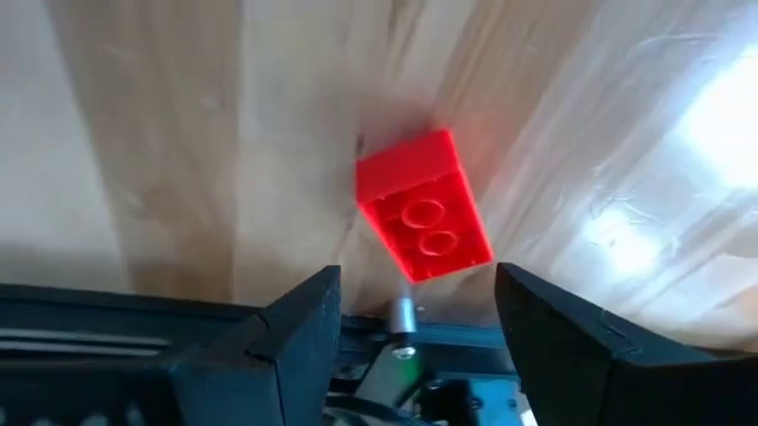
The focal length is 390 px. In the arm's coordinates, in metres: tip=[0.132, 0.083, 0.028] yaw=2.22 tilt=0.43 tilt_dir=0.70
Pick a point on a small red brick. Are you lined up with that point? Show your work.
Small red brick: pixel (423, 221)
Spot straight below the gripper: (417, 226)
Gap right in the image ≈ 0.001 m
Gap up in the image ≈ 0.002 m
Image right, in the arm's axes = (cos(yaw), sin(yaw)) = (cos(2.22), sin(2.22)) = (-0.605, 0.797)
Image up, in the arm's axes = (-sin(yaw), cos(yaw)) = (-0.797, -0.605)
Move = gap right × image right + gap up × image up = 0.001 × (-0.605, 0.797) + 0.002 × (-0.797, -0.605) = (-0.002, 0.000) m
New position = tip + move = (0.132, 0.083) + (-0.002, 0.000) = (0.130, 0.083) m
Distance to move = √((-0.002)² + 0.000²) = 0.002 m
Lined up (within 0.02 m)? 0.002 < 0.02, so yes
